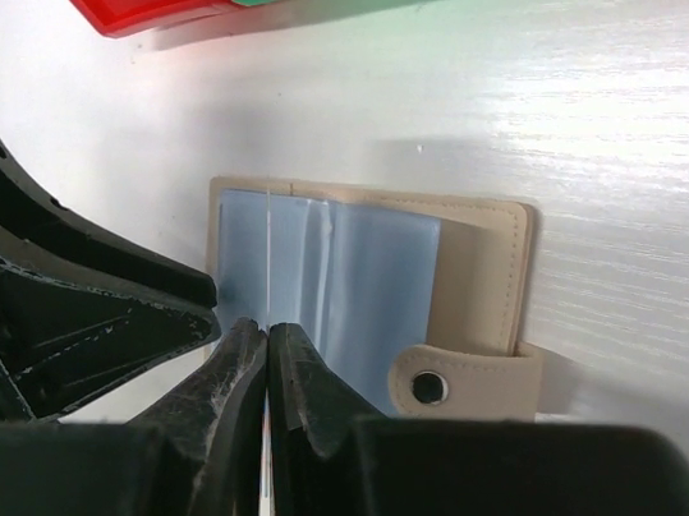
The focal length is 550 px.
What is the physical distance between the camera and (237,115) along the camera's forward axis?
0.257 metres

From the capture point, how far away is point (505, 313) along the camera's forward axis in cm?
17.0

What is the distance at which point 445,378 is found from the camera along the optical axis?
0.562ft

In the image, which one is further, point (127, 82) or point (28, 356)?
point (127, 82)

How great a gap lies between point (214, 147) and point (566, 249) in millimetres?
174

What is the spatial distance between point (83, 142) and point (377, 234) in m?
0.277

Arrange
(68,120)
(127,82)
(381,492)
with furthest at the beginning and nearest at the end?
(68,120) → (127,82) → (381,492)

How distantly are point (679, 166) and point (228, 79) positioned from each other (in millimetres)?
189

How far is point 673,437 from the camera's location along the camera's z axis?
0.480ft

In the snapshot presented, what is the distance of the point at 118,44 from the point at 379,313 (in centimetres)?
25.7

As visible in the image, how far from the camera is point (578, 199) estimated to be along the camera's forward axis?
159 mm

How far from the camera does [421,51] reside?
0.621 feet

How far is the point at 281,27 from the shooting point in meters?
0.233

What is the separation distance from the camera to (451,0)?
181mm

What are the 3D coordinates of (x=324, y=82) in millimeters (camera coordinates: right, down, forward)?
(-9, -69, 219)

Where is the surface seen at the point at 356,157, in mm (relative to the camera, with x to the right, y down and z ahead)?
(4, -38, 210)

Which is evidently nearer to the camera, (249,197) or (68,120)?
(249,197)

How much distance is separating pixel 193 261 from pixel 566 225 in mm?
189

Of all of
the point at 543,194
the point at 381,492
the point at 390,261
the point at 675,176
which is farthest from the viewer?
the point at 390,261

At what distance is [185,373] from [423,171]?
0.182m

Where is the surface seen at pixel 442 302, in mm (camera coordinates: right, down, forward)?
(31, 14, 183)

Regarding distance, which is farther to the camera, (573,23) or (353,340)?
(353,340)

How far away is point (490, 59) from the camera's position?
17.3 cm
